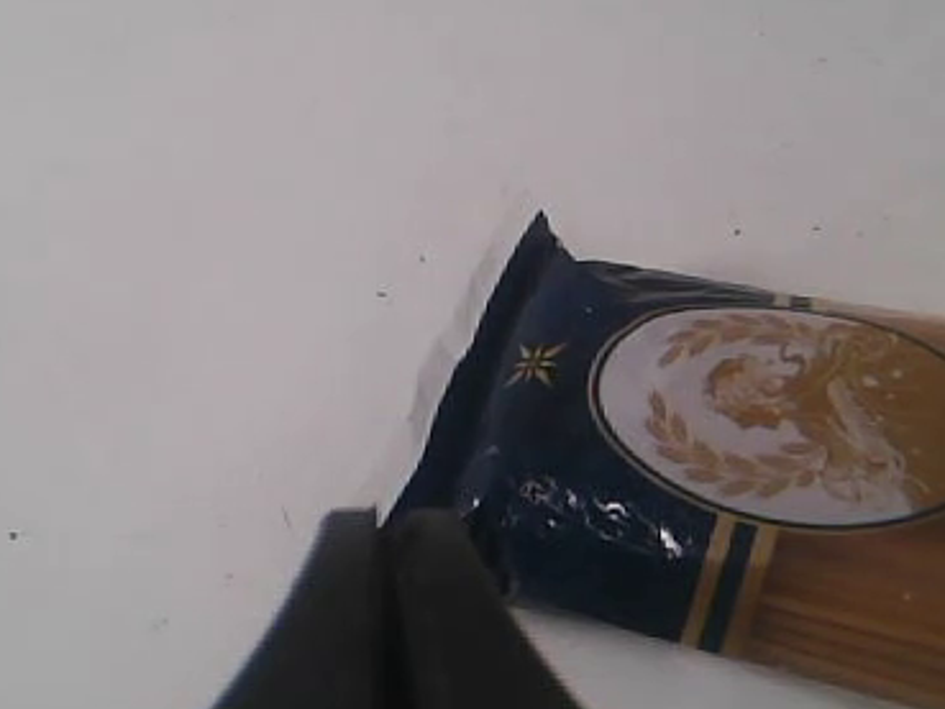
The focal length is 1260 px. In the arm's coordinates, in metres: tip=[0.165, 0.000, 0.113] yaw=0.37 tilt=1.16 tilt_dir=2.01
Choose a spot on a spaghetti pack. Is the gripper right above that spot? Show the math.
Spaghetti pack: at (889, 528)
Spot straight below the gripper: below the image
Offset right in the image ≈ 0.075 m
Offset up in the image ≈ 0.062 m
Image right, in the arm's axes = (cos(yaw), sin(yaw)) = (cos(0.37), sin(0.37)) = (0.932, 0.362)
Image up, in the arm's axes = (-sin(yaw), cos(yaw)) = (-0.362, 0.932)
Move = offset right * image right + offset up * image up = 0.075 * (0.932, 0.362) + 0.062 * (-0.362, 0.932) = (0.047, 0.085) m
New position = tip + move = (0.165, 0.000) + (0.047, 0.085) = (0.212, 0.085) m
Length of the move = sqrt(0.047^2 + 0.085^2) = 0.097 m
Lined up (within 0.02 m)? 0.097 >= 0.02, so no
